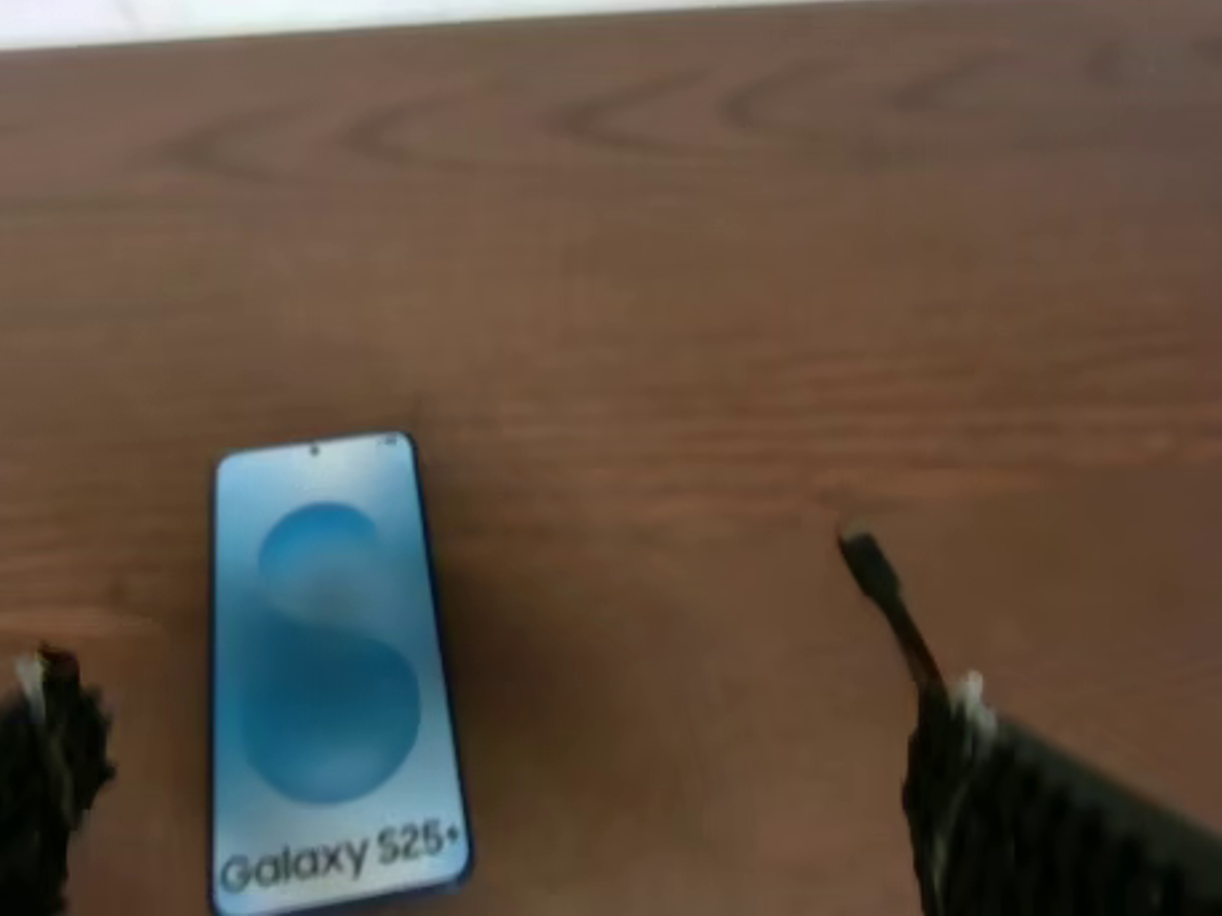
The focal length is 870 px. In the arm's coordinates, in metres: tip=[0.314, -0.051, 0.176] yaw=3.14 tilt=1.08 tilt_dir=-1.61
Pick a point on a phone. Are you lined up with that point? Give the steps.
Phone: pixel (339, 805)
Where the gripper would land if lowered straight down: below the picture
Error right in the picture: about -0.039 m
Error up in the picture: about 0.032 m
Picture right, in the arm's axes = (cos(yaw), sin(yaw)) = (cos(3.14), sin(3.14)) = (-1.000, 0.002)
Picture up, in the arm's axes = (-sin(yaw), cos(yaw)) = (-0.002, -1.000)
Move = error right * picture right + error up * picture up = -0.039 * (-1.000, 0.002) + 0.032 * (-0.002, -1.000) = (0.039, -0.032) m
Goal = tip + move = (0.314, -0.051) + (0.039, -0.032) = (0.353, -0.083) m
Distance to move = sqrt(0.039^2 + (-0.032)^2) = 0.050 m
Lined up (within 0.02 m)? 0.050 >= 0.02, so no
